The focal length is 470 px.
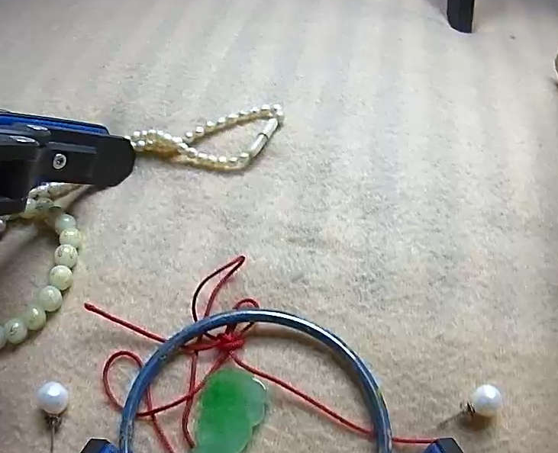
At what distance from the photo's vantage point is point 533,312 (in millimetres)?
126

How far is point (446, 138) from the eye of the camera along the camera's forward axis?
16.7 cm

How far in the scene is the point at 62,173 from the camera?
0.134m

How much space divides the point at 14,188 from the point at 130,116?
0.292 ft

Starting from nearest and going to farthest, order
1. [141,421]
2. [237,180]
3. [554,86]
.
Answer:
[141,421] < [237,180] < [554,86]

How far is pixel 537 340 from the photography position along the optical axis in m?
0.121

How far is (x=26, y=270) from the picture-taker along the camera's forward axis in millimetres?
141

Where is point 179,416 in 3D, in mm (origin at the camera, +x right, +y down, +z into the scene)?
(-26, 49, 112)

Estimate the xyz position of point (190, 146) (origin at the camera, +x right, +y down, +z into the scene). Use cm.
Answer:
(-3.2, -3.0, 16.7)

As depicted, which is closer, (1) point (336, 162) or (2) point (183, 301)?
(2) point (183, 301)

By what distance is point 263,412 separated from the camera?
0.366ft

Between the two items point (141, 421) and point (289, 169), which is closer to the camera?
point (141, 421)

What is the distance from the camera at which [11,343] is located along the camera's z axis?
125 mm

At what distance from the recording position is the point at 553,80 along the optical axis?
0.195 m

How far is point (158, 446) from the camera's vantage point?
0.108 metres

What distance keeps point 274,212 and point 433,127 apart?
0.237ft

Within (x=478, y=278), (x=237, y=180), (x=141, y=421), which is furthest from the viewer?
(x=237, y=180)

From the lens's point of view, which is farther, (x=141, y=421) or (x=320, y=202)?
(x=320, y=202)

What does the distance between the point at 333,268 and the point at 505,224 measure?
62mm

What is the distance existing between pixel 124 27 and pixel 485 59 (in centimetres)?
17.8

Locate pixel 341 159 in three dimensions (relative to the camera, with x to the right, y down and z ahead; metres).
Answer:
(0.021, -0.023, 0.161)

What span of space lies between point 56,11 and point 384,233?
0.240 m

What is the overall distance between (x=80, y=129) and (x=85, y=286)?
0.056 m
